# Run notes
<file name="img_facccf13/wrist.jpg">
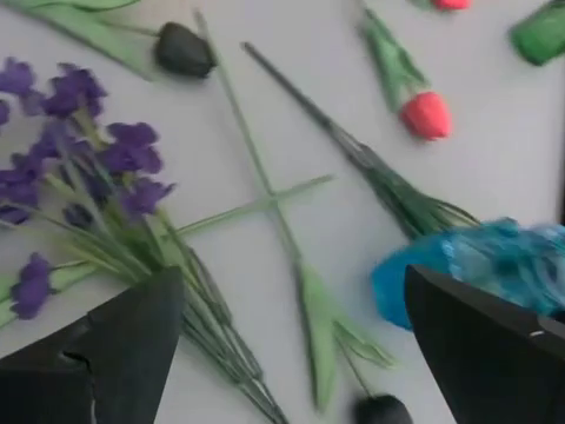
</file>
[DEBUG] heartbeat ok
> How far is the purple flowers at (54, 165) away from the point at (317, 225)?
Around 0.18 meters, point to point.
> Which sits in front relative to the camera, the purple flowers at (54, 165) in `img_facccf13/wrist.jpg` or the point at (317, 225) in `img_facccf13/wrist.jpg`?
Closer: the purple flowers at (54, 165) in `img_facccf13/wrist.jpg`
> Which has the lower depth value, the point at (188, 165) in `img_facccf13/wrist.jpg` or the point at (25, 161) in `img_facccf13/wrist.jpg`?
The point at (25, 161) in `img_facccf13/wrist.jpg`, I think.
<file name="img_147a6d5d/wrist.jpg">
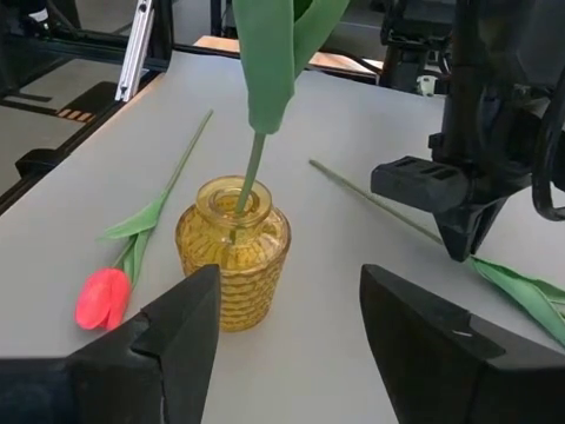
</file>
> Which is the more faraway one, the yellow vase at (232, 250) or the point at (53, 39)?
The point at (53, 39).
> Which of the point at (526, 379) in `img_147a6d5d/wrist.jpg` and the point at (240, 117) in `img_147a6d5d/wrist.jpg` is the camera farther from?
That's the point at (240, 117) in `img_147a6d5d/wrist.jpg`.
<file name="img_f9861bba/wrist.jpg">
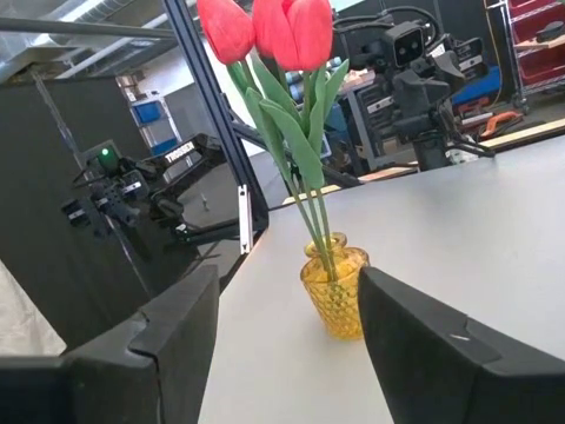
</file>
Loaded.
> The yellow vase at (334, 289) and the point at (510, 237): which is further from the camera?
The more distant is the point at (510, 237).
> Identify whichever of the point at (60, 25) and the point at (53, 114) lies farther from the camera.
The point at (60, 25), by depth.
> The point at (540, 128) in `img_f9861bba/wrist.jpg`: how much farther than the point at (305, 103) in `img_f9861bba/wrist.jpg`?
0.47 meters more distance.
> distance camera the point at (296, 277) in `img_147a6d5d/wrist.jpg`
Its depth is about 0.31 meters.
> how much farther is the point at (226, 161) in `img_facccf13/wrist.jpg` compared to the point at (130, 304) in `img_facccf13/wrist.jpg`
Around 0.20 meters deeper.
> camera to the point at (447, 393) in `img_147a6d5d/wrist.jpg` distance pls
It's roughly 0.07 meters from the lens.
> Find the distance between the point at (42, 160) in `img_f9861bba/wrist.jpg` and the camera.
The point at (42, 160) in `img_f9861bba/wrist.jpg` sits about 2.09 meters away.
